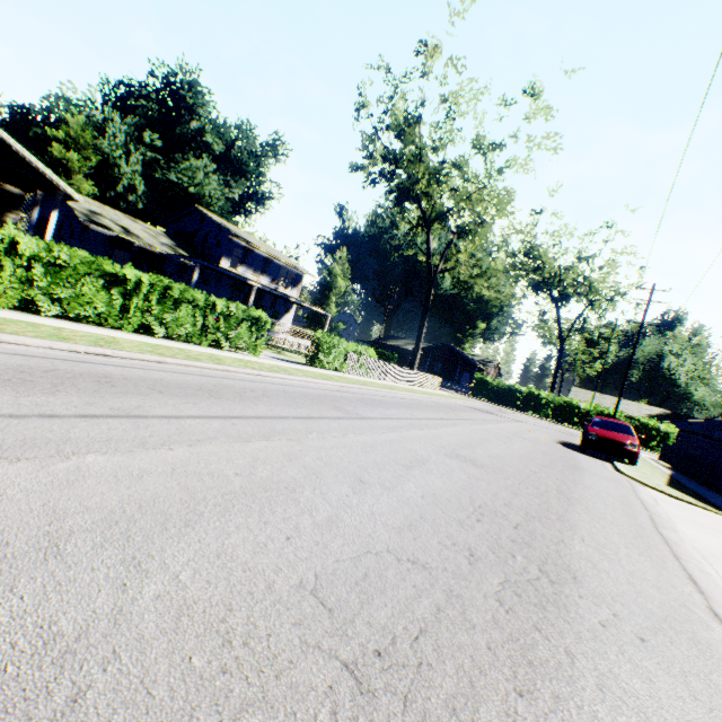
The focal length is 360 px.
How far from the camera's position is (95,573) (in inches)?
65.5

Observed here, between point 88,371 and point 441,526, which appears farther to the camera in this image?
point 88,371

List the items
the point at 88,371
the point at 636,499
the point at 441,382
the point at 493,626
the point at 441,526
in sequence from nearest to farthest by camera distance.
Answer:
1. the point at 493,626
2. the point at 441,526
3. the point at 88,371
4. the point at 636,499
5. the point at 441,382

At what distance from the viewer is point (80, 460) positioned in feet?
8.62

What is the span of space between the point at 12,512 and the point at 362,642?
6.32ft

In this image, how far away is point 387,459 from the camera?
5.04 metres

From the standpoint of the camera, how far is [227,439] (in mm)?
3994

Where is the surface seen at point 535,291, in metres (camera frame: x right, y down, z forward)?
(26.58, -10.58, 55.06)

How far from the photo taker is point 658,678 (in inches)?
80.6

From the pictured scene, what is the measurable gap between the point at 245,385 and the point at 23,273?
566 centimetres

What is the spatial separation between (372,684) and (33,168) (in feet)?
69.9

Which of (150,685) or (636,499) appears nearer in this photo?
(150,685)

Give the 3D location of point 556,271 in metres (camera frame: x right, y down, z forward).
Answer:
(27.45, -12.58, 50.62)

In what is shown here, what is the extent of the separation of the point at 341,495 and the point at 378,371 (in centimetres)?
1896

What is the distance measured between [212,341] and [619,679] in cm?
1274

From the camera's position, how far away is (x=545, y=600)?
254 cm

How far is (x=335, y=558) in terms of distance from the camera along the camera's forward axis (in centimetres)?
232

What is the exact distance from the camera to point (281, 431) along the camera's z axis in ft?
16.2

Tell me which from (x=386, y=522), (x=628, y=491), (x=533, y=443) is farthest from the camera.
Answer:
(x=533, y=443)

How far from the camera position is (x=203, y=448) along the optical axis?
354 cm

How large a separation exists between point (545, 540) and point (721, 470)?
15.5m

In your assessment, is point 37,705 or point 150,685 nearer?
point 37,705

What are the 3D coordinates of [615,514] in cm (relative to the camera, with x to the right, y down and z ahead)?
(397, 241, 564)
